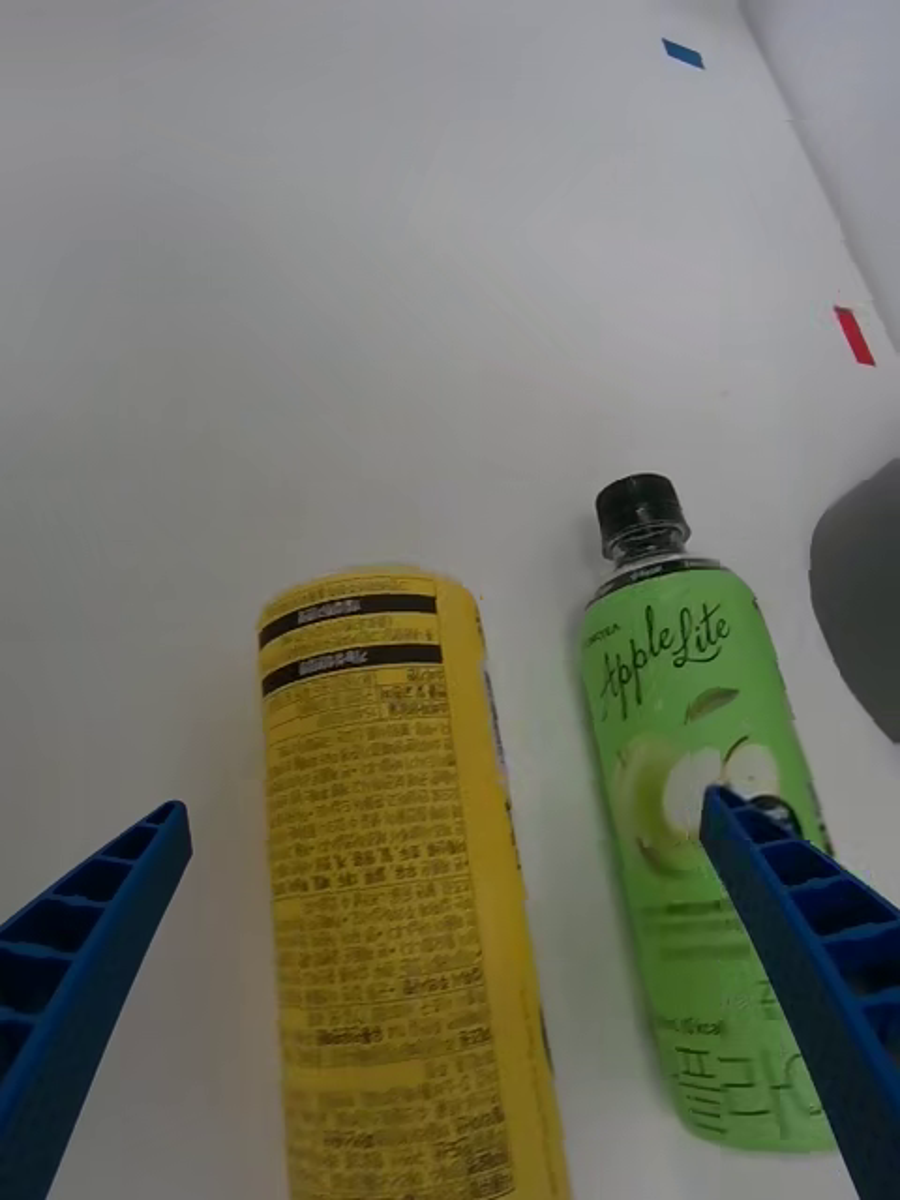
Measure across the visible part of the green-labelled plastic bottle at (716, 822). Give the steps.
Real span ≈ 20.2 cm
Edge pixels: (646, 475), (784, 1151)
Span in pixels = √((784 - 646)² + (1151 - 475)²) = 690 px
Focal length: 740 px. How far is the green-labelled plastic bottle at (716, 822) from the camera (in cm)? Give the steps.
Distance from the camera = focal length · real span / span in pixels = 740 · 20.2 / 690 = 21.7 cm
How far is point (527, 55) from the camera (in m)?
0.444
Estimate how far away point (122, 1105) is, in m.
0.176
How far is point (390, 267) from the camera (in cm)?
32.3
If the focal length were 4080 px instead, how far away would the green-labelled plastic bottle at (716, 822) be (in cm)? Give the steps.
Distance from the camera = focal length · real span / span in pixels = 4080 · 20.2 / 690 = 119.4 cm
